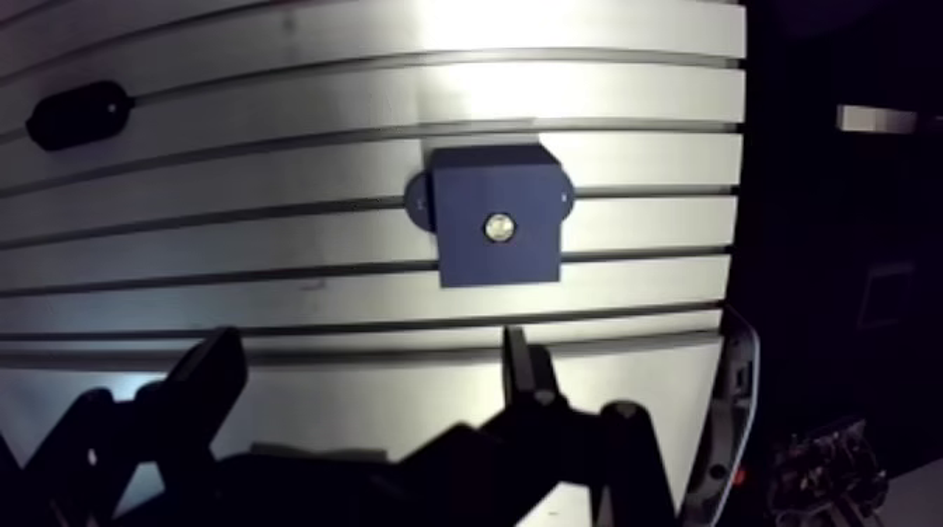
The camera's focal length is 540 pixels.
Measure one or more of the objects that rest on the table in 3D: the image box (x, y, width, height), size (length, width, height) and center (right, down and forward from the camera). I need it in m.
black oval object: [27, 81, 106, 70]; [0.112, 0.044, 0.019]; [-0.306, -0.119, 0.327] m

